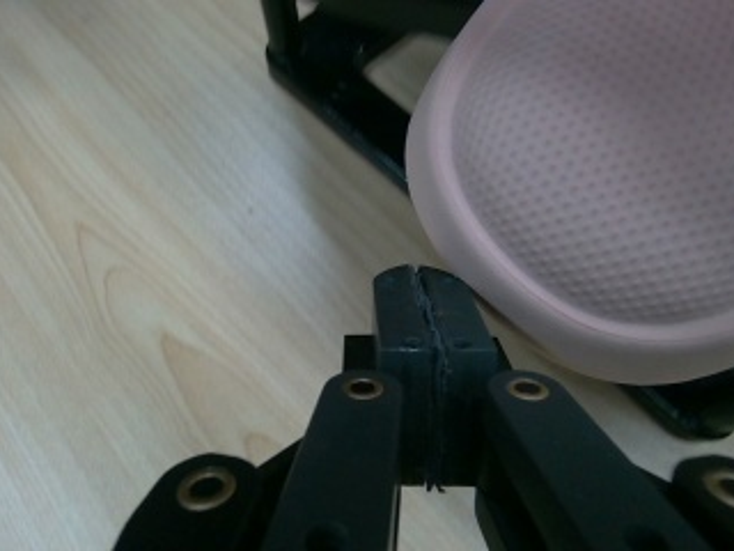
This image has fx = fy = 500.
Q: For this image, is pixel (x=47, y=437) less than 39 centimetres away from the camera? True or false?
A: true
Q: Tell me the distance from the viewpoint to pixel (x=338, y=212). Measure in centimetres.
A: approximately 23.2 centimetres
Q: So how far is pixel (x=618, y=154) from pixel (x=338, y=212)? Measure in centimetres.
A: approximately 13.8 centimetres
